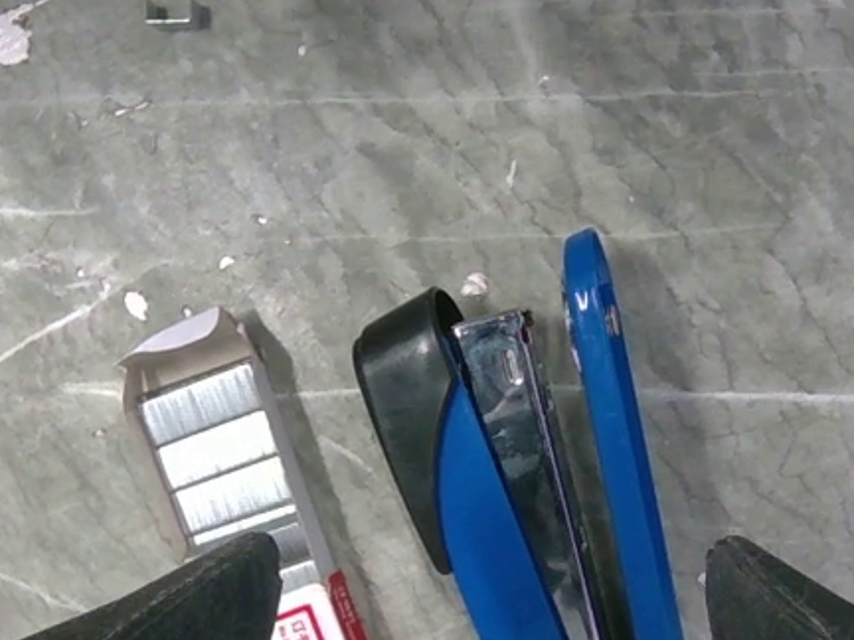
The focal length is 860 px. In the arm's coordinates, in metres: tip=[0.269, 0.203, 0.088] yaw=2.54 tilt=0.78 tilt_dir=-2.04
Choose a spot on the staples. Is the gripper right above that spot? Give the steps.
Staples: at (220, 449)
Going straight down, the gripper lands at: (531, 504)
Gap right in the image ≈ -0.086 m
Gap up in the image ≈ 0.010 m
Image right, in the arm's axes = (cos(yaw), sin(yaw)) = (cos(2.54), sin(2.54)) = (-0.824, 0.566)
Image up, in the arm's axes = (-sin(yaw), cos(yaw)) = (-0.566, -0.824)
Move = gap right · image right + gap up · image up = -0.086 · (-0.824, 0.566) + 0.010 · (-0.566, -0.824) = (0.065, -0.057) m
Target = tip + move = (0.269, 0.203) + (0.065, -0.057) = (0.334, 0.146) m
Length of the move = √(0.065² + (-0.057)²) = 0.086 m
Lined up (within 0.02 m)? 0.086 ≥ 0.02, so no
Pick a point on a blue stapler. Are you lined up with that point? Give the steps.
Blue stapler: at (570, 571)
Going straight down, the gripper lands at: (531, 504)
Gap right in the image ≈ 0.010 m
Gap up in the image ≈ -0.016 m
Image right, in the arm's axes = (cos(yaw), sin(yaw)) = (cos(2.54), sin(2.54)) = (-0.824, 0.566)
Image up, in the arm's axes = (-sin(yaw), cos(yaw)) = (-0.566, -0.824)
Move = gap right · image right + gap up · image up = 0.010 · (-0.824, 0.566) + (-0.016) · (-0.566, -0.824) = (0.001, 0.019) m
Target = tip + move = (0.269, 0.203) + (0.001, 0.019) = (0.270, 0.222) m
Length of the move = √(0.001² + 0.019²) = 0.019 m
Lined up (within 0.02 m)? 0.019 < 0.02, so yes
